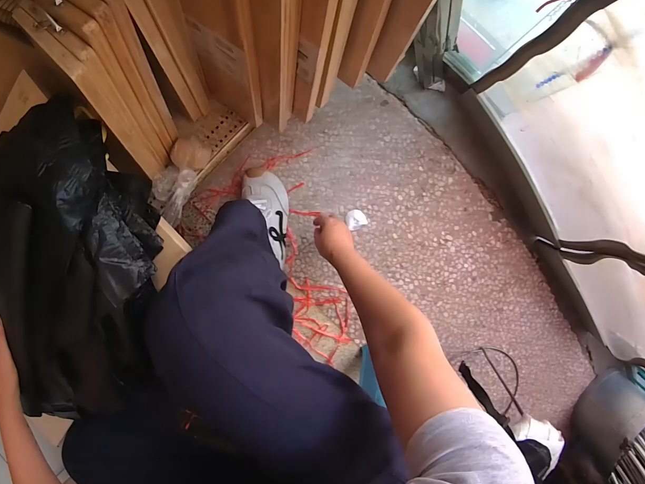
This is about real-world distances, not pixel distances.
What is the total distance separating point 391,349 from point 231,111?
469mm

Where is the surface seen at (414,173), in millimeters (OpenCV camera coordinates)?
(211, -152, 700)

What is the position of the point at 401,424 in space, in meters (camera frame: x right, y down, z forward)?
(0.081, 0.169, 0.263)

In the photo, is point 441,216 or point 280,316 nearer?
point 280,316

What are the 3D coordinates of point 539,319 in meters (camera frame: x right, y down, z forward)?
(0.610, 0.205, 0.730)

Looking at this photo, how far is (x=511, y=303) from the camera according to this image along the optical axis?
28.82 inches

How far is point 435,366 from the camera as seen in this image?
300mm

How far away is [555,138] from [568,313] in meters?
0.52

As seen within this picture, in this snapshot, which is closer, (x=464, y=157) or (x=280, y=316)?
(x=280, y=316)

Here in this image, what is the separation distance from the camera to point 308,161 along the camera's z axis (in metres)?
0.71

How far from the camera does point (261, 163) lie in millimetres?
713

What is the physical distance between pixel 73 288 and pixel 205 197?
49.0cm

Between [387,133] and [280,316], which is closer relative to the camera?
[280,316]

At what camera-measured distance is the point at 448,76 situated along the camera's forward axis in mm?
634

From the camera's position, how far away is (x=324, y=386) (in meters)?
0.33

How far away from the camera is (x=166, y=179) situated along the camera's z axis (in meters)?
0.53

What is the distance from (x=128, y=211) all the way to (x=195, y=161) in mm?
203

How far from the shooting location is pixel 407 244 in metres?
0.73

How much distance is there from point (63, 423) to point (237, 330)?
24.30 inches

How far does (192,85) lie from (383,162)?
1.422 feet

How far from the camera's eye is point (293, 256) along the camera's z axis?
2.425ft
